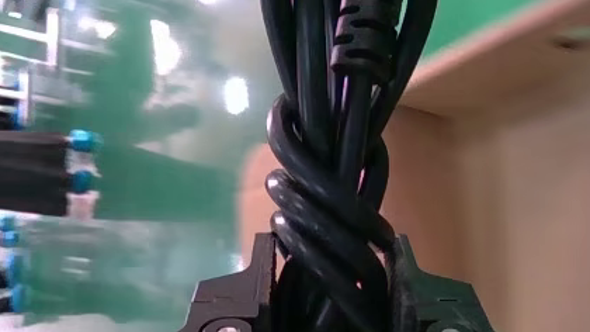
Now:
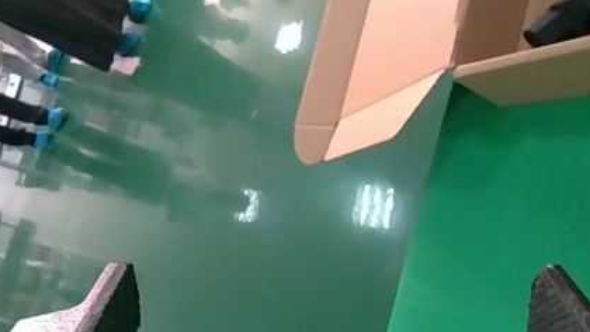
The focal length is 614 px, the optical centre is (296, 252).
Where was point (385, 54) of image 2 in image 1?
out of view
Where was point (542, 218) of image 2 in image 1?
out of view
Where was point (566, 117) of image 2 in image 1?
out of view
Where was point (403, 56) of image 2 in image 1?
out of view
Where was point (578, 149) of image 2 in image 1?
out of view
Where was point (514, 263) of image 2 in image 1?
out of view
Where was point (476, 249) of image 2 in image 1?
out of view
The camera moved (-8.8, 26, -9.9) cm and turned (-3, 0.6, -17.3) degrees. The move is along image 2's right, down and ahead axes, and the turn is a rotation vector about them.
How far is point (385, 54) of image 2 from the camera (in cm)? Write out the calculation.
In image 1: out of view, so can't triangulate
Estimated depth ≈ 50.9 cm
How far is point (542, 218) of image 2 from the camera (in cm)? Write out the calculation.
In image 1: out of view, so can't triangulate
Estimated depth ≈ 36.0 cm
